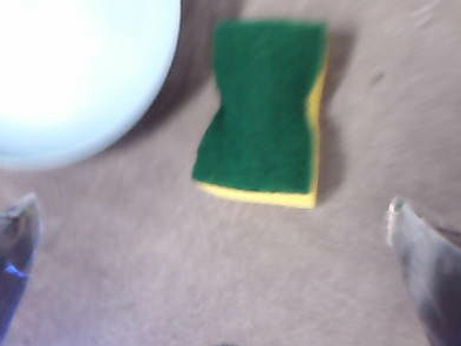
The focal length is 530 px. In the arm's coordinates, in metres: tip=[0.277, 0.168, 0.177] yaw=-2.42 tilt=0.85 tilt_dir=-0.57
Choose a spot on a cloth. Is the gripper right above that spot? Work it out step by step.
Cloth: pixel (263, 112)
Going straight down, the gripper lands at: (306, 290)
Error right in the picture ≈ -0.013 m
Error up in the picture ≈ 0.088 m
Picture right, in the arm's axes = (cos(yaw), sin(yaw)) = (cos(-2.42), sin(-2.42)) = (-0.751, -0.661)
Picture up, in the arm's axes = (-sin(yaw), cos(yaw)) = (0.661, -0.751)
Move = error right * picture right + error up * picture up = -0.013 * (-0.751, -0.661) + 0.088 * (0.661, -0.751) = (0.068, -0.057) m
Goal = tip + move = (0.277, 0.168) + (0.068, -0.057) = (0.345, 0.111) m
Distance to move = sqrt(0.068^2 + (-0.057)^2) = 0.089 m
Lined up (within 0.02 m)? 0.089 >= 0.02, so no
